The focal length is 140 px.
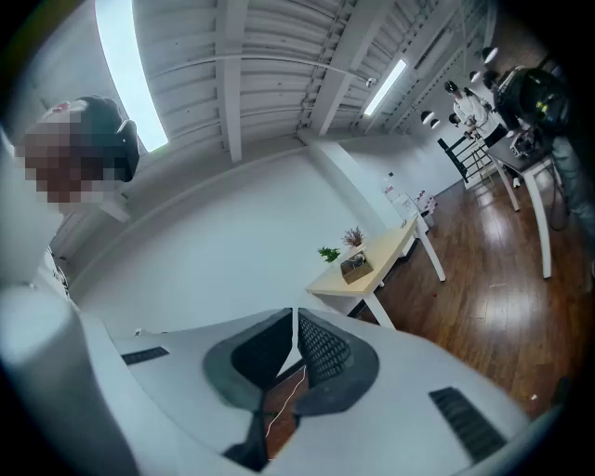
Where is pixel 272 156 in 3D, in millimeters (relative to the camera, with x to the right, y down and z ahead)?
(-347, -1292, 1974)

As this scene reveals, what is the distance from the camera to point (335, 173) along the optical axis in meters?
2.122

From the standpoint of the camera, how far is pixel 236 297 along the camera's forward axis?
136.8 cm

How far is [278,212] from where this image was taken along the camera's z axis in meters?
1.789

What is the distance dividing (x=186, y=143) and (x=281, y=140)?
4.819 ft

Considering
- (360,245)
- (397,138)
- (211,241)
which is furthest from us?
(397,138)

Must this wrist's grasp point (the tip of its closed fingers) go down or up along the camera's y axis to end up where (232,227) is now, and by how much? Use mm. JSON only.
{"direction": "up", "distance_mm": 202}

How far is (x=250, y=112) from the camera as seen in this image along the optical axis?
55.99 inches

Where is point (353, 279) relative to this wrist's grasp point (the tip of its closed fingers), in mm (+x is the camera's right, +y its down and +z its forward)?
(376, 198, 723)

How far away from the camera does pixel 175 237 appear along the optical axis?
137.0 cm

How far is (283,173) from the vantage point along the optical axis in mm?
2015

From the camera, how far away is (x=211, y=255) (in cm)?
143.4

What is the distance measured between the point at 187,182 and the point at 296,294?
196.4 cm

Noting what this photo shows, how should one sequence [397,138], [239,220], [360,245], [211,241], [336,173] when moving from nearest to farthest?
[360,245]
[211,241]
[239,220]
[336,173]
[397,138]

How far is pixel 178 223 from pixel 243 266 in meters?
0.999

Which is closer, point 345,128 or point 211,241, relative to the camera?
point 211,241

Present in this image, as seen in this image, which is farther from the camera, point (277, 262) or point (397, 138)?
point (397, 138)

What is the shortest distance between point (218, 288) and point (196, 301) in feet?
0.954

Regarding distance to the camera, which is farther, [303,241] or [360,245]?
[303,241]

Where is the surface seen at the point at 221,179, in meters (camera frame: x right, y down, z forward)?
(-1.026, -0.837, 1.738)

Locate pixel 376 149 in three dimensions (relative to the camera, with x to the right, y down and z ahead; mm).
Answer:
(2068, -2322, 2928)

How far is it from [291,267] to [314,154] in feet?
6.456

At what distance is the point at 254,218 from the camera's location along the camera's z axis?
169.0cm

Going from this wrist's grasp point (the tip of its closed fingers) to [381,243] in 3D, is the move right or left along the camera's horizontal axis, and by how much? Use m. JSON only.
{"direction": "right", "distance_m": 0.764}

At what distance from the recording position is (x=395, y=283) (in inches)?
62.40

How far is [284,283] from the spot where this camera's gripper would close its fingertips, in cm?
150.4

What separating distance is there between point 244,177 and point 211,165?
0.487 meters
